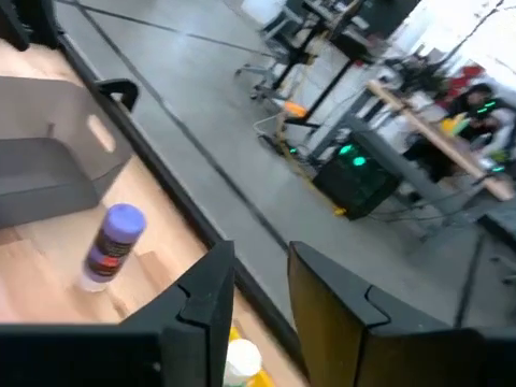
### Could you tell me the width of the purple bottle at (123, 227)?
1.2 inches

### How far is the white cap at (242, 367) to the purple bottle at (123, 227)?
5.5 inches

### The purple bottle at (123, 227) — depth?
11.1 inches

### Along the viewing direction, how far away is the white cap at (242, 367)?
9.7 inches

